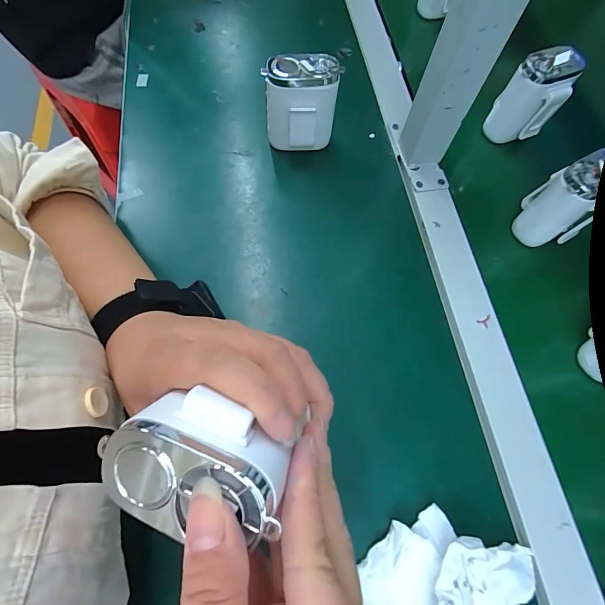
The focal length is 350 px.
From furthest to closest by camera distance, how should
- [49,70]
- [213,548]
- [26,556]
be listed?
[49,70], [26,556], [213,548]

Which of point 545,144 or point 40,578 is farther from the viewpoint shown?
point 545,144

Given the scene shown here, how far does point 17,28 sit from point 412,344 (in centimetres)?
84.1

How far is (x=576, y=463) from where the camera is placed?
13.65 inches

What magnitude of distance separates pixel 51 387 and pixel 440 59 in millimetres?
362

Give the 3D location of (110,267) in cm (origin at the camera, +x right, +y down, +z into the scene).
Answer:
(-15.1, -2.7, 27.7)

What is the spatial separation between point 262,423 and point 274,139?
326 mm

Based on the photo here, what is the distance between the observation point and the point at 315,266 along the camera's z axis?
1.093ft

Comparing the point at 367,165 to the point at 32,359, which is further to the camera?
the point at 367,165

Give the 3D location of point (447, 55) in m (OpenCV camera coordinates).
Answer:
(0.117, -0.201, 0.284)

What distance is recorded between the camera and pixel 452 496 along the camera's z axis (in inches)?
10.67

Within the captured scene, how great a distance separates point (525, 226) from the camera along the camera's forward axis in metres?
0.34

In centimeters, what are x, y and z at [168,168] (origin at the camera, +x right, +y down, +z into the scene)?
(-14.1, -14.1, 36.9)

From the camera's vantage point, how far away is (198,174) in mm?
369

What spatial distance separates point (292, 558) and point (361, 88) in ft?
1.56

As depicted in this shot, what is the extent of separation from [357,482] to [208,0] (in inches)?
25.30

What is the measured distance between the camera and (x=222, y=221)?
349 millimetres

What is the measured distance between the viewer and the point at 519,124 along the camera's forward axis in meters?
0.38

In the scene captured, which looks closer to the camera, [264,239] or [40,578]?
[40,578]

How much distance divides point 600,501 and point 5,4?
104.8 cm

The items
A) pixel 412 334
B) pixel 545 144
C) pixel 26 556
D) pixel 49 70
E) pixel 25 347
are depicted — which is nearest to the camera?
pixel 26 556

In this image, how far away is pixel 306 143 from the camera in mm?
363

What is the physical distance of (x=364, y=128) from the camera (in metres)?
0.40
